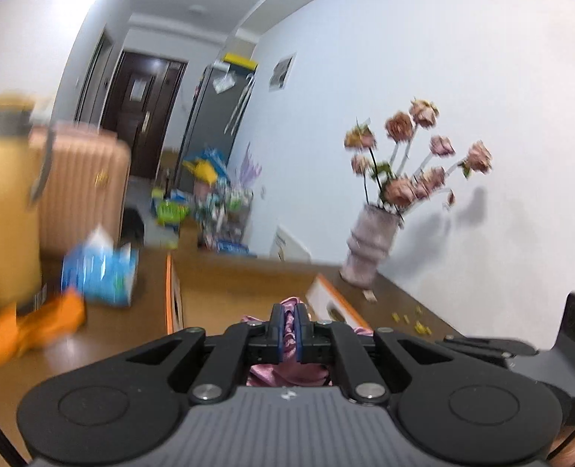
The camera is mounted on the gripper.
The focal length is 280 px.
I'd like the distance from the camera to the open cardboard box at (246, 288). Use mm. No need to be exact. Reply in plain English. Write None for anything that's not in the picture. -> In camera coordinates, the open cardboard box at (246, 288) has a depth of 558 mm.
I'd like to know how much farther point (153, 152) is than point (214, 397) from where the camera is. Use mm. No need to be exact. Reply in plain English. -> Measured from the camera, point (153, 152) sits behind point (214, 397) by 4112 mm.
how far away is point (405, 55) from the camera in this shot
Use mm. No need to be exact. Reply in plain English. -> The z-distance from the camera to point (405, 55) is 1000 mm.
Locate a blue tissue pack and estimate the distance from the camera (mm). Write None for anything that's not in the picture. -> (100, 273), 385 mm
